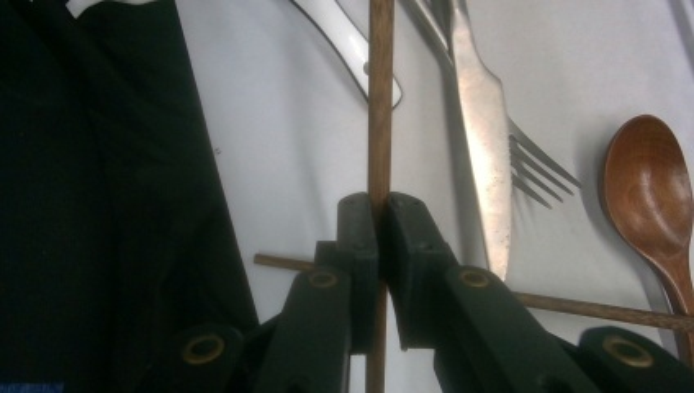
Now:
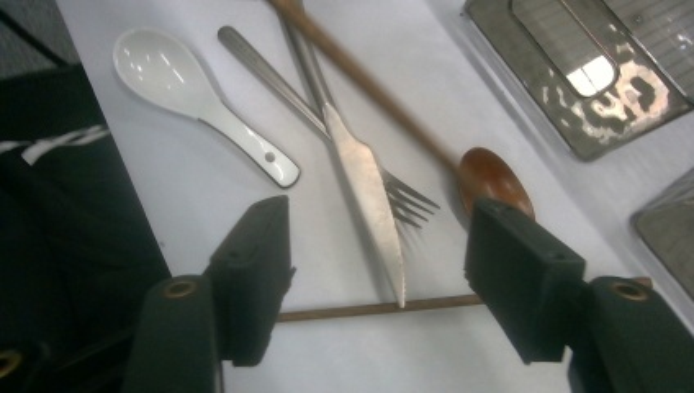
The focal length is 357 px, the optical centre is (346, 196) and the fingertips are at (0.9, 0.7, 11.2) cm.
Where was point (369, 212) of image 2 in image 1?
[481, 170]
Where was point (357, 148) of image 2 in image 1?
[484, 81]
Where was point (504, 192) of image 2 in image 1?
[670, 192]
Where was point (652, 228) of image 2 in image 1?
out of view
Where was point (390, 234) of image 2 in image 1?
[502, 205]
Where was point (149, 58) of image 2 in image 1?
out of view
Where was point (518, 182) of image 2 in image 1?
[689, 183]
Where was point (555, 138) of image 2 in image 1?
out of view
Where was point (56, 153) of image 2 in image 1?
[105, 7]
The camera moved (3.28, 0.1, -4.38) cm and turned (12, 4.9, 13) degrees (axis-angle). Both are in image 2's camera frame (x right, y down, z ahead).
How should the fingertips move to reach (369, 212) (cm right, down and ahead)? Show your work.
Match in image 1: (481, 170)
Lens distortion: small
Without the rotation = (481, 170) rotated by (-12, -4.9, -13) degrees = (446, 219)
Disparity in x = 446 − 369 = 77 px
Pixels from centre = 446 − 346 = 100 px
Depth = (focal length × move right − pixels from centre × move ahead) ÷ disparity = (357 × 3.28 − 100 × (-4.38)) ÷ 77 = (1170.96 − (-438)) ÷ 77 = 1608.96 ÷ 77 = 20.9 cm
Right of the camera = (x − centre x) × depth ÷ focal length = (369 − 346) × 20.9 ÷ 357 = 1.3 cm
Down from the camera = (y − centre y) × depth ÷ focal length = (212 − 196) × 20.9 ÷ 357 = 0.9 cm
From the fingertips = (right, down, depth) − fingertips = (1.3, 0.9, 20.9) − (0.9, 0.7, 11.2) = (0.4, 0.2, 9.7) cm
Between the fingers? no
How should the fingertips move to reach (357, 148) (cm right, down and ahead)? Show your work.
Match in image 1: (484, 81)
Lens distortion: small
Without the rotation = (484, 81) rotated by (-12, -4.9, -13) degrees = (425, 138)
Disparity in x = 425 − 357 = 68 px
Pixels from centre = 425 − 346 = 79 px
Depth = (focal length × move right − pixels from centre × move ahead) ÷ disparity = (357 × 3.28 − 79 × (-4.38)) ÷ 68 = (1170.96 − (-346.02)) ÷ 68 = 1516.98 ÷ 68 = 22.3 cm
Right of the camera = (x − centre x) × depth ÷ focal length = (357 − 346) × 22.3 ÷ 357 = 0.7 cm
Down from the camera = (y − centre y) × depth ÷ focal length = (148 − 196) × 22.3 ÷ 357 = -3.0 cm
From the fingertips = (right, down, depth) − fingertips = (0.7, -3.0, 22.3) − (0.9, 0.7, 11.2) = (-0.2, -3.7, 11.1) cm
Between the fingers? no
